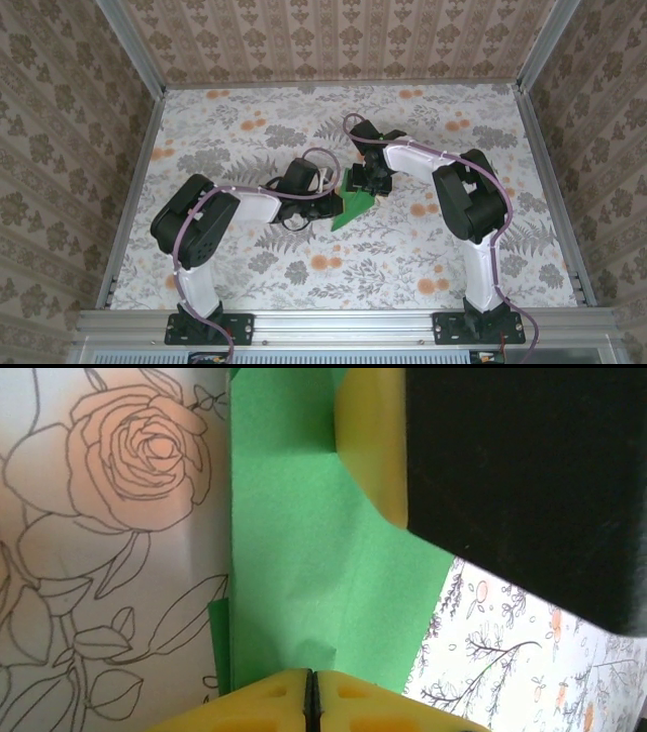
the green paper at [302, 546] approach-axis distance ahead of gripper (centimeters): 1
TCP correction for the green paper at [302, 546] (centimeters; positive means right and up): [0, 3]
